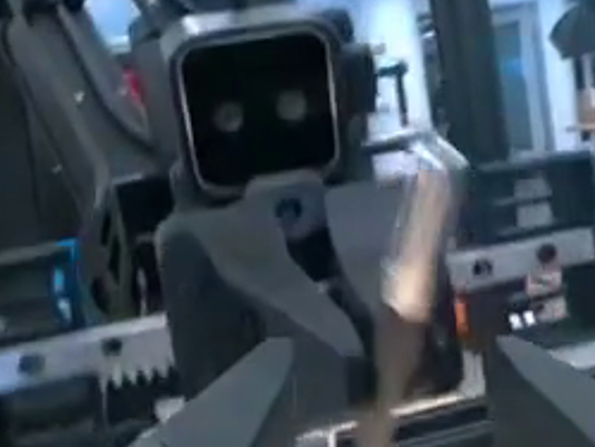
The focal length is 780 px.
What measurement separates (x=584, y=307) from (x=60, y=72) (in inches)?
10.87

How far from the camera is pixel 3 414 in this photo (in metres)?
0.20

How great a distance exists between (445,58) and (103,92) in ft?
0.95

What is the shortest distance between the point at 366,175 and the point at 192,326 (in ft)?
0.23

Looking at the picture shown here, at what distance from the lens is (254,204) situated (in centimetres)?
19.5

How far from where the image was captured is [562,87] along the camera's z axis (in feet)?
15.67

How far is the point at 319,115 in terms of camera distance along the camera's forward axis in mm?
222

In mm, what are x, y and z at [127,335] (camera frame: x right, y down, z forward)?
(-43, 29, 199)

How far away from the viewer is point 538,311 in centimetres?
21.8

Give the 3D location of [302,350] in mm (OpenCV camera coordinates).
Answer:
(1, 24, 147)

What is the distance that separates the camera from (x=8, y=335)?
205 mm

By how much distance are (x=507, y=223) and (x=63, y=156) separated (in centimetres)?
22.9

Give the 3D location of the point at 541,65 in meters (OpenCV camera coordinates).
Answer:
(1.508, -0.971, 4.741)

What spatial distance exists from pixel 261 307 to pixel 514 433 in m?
0.08

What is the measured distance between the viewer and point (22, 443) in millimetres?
203

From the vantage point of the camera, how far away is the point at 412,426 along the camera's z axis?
2.119 feet

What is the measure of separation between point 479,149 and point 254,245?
0.43 meters

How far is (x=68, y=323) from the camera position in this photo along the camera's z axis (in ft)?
0.68
